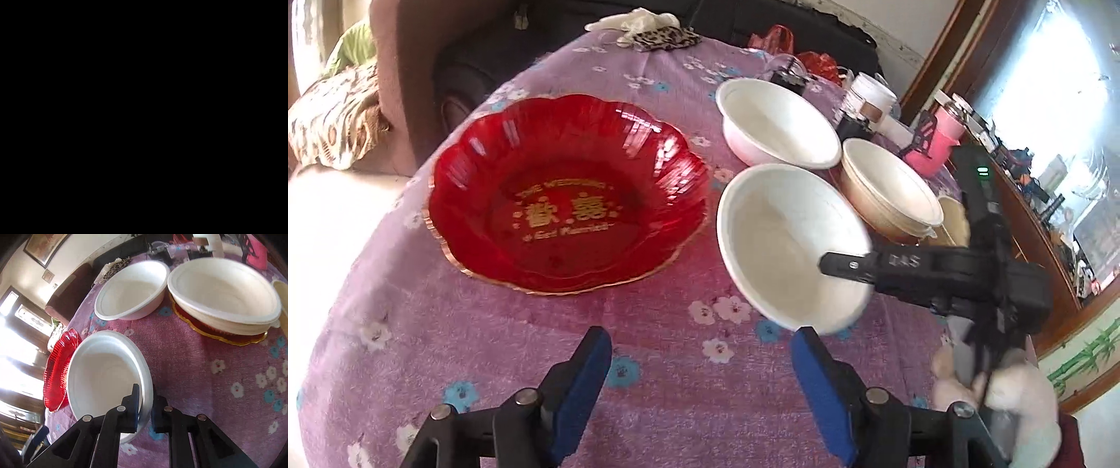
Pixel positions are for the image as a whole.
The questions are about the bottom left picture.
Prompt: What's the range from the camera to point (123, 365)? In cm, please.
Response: 15 centimeters

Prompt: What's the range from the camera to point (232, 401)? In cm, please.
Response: 8 centimeters

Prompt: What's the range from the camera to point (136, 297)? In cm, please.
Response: 21 centimeters

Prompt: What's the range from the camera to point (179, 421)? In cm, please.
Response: 6 centimeters

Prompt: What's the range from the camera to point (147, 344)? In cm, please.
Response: 16 centimeters

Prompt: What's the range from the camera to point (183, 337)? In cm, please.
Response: 14 centimeters

